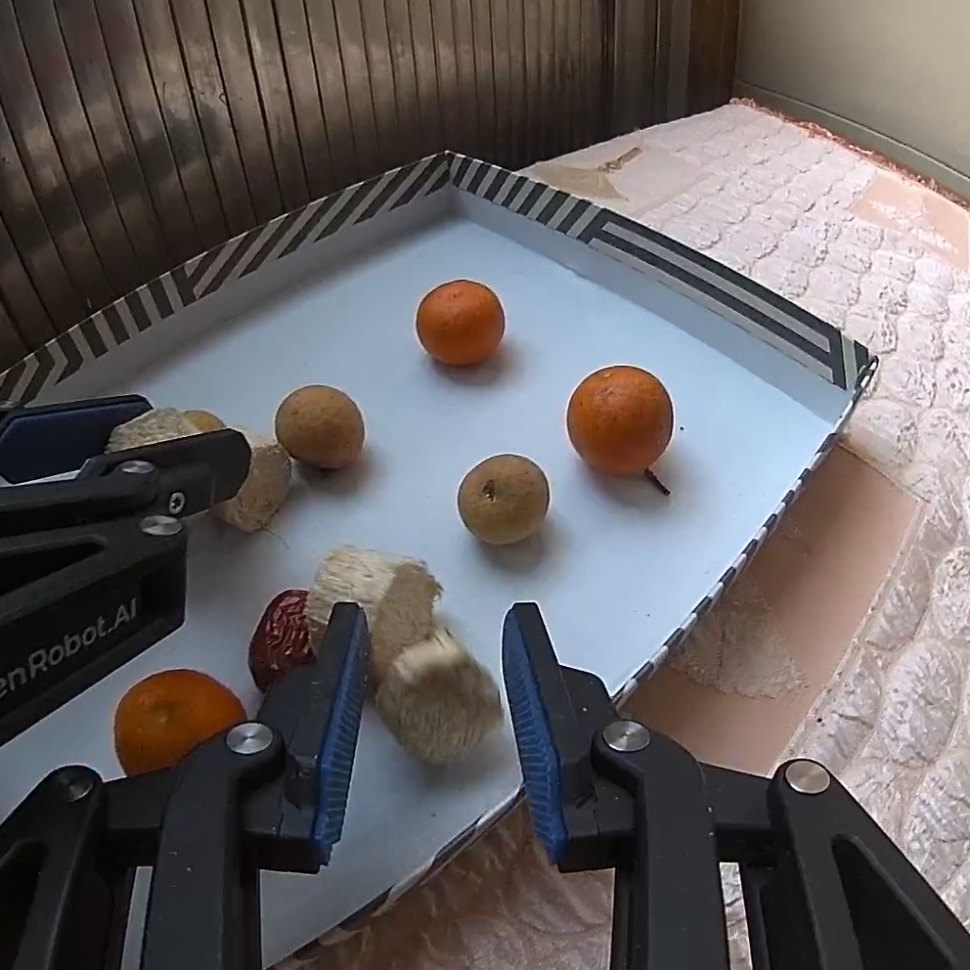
**Question:** If a sideways scanning beam hits the orange at [177, 709] after the brown fruit at [504, 498], is it travelling toward the right or left?
A. left
B. right
**Answer:** A

**Question:** Turned a quarter turn clockwise, would the brown fruit at [504, 498] sit above the orange at [177, 709] in the picture?
A. no
B. yes
**Answer:** A

